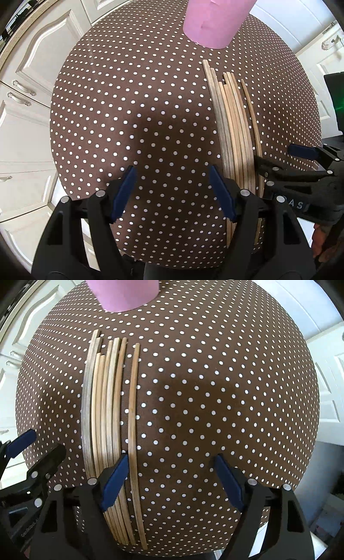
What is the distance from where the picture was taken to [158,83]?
0.14 metres

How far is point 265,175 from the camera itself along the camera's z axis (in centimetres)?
11.0

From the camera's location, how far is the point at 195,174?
13.0 cm

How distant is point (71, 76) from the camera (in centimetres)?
13.1

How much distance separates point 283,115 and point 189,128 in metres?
0.16

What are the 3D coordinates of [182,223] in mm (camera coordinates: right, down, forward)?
(10, 98, 122)

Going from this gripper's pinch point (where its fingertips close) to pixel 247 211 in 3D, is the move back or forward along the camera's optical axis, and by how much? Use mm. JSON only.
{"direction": "back", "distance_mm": 75}

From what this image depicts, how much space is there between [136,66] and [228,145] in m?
0.14

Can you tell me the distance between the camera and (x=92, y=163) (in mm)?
122

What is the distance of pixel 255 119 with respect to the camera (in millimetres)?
142

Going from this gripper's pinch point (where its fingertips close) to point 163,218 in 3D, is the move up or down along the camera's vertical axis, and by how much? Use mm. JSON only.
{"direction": "down", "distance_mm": 55}

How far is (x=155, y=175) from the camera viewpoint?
127 mm

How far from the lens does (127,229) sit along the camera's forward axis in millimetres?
115

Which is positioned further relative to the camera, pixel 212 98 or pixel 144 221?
pixel 212 98

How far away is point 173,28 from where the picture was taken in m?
0.15

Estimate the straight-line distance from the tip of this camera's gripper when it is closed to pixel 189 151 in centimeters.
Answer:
2.4

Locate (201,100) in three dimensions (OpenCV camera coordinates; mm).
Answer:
(32, -36, 141)

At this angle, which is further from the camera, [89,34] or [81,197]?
[89,34]

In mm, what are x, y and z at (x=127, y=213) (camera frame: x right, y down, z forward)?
(-48, 86, 118)

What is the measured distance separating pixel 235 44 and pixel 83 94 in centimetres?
23.4

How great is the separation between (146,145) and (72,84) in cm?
13.2

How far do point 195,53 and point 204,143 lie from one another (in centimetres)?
11.6

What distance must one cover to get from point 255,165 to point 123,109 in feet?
0.54

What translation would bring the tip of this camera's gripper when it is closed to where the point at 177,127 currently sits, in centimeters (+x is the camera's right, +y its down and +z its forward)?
(0.5, -4.1, 0.4)
